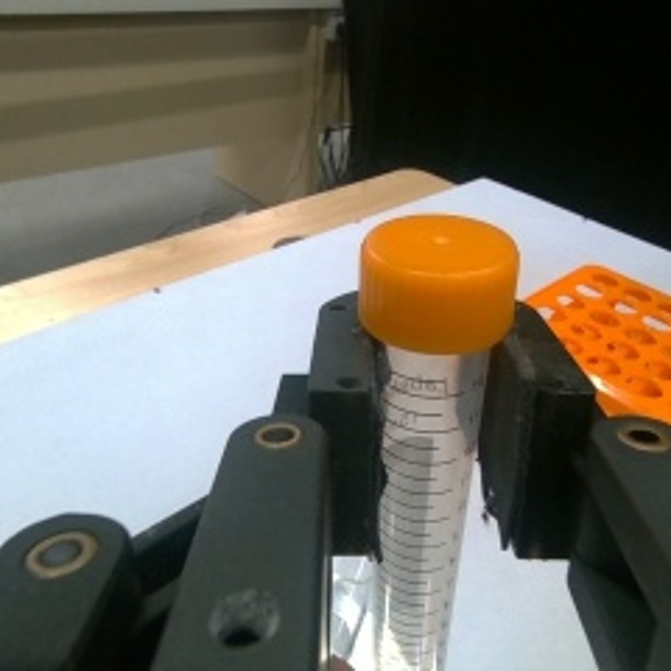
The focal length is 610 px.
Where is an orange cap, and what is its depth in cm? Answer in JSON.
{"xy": [437, 297], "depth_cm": 8.5}
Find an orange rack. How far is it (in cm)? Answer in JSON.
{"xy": [630, 331], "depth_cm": 34.6}
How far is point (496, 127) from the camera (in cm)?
136.5
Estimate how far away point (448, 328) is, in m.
0.087
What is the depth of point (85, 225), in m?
1.874
